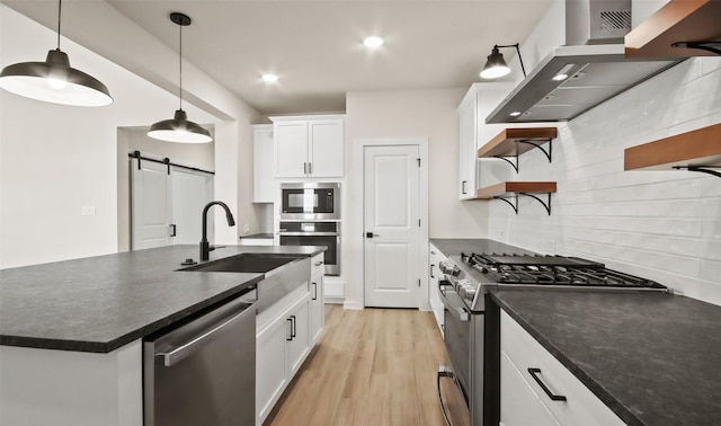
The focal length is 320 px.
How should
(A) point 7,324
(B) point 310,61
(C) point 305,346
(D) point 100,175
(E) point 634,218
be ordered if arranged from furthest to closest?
(D) point 100,175 > (B) point 310,61 > (C) point 305,346 > (E) point 634,218 > (A) point 7,324

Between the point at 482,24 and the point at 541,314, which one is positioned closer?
the point at 541,314

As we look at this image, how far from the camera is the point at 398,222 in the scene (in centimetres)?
397

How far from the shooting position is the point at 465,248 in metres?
2.79

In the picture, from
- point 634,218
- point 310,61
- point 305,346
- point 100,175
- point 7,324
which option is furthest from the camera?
point 100,175

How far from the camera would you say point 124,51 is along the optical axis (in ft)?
7.96

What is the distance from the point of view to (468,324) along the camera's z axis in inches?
58.4

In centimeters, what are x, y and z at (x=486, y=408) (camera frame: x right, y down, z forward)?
(53, 82, 135)

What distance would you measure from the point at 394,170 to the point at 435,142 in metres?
0.60

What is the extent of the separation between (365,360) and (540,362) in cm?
195

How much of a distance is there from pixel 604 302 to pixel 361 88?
3.48m

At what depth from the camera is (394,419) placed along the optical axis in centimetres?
190

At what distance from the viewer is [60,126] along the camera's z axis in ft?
13.1

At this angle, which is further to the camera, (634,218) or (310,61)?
(310,61)

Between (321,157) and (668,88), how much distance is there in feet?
11.0

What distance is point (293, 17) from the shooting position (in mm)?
2518

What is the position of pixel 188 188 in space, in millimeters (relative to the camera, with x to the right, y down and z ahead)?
(-2744, -387, 5137)

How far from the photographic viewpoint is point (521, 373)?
109 centimetres

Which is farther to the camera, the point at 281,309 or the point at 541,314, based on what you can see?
the point at 281,309

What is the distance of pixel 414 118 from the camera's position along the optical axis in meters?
3.97

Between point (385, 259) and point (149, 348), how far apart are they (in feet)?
10.6

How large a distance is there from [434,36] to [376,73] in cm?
88

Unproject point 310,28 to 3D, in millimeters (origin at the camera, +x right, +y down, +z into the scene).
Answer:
(-416, -1530, 2672)
